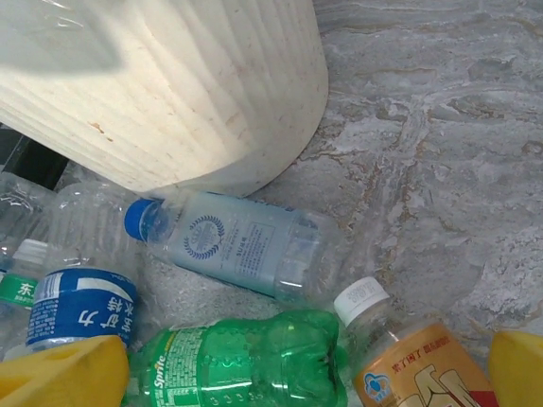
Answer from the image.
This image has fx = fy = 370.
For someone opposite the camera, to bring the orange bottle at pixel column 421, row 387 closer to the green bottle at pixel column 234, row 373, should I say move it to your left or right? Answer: right
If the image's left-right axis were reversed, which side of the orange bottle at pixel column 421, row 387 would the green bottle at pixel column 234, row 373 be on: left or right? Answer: right
